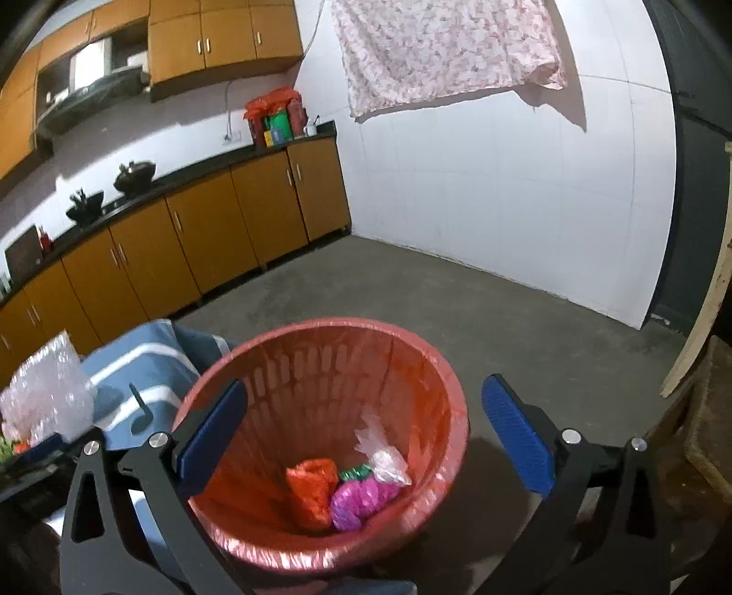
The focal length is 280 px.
Find a white wall. Give the pixel, then the depth in m. It may not be in the frame, in which case answer "skip".
(503, 206), 1.08 m

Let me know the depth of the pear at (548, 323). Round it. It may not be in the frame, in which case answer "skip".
skip

Give a pixel on the pink bag, and its distance along the optical axis in m. It may not be in the frame, in which case answer "skip".
(362, 499), 0.31 m

Which of the spot at (499, 244) and the spot at (211, 155) is at the front, depth-wise?
the spot at (499, 244)

I want to know how far the spot at (562, 146) is from the camera. Round it.
approx. 0.74 m

Find an orange bag and give the pixel. It may not be in the frame, in which case answer "skip".
(311, 490)

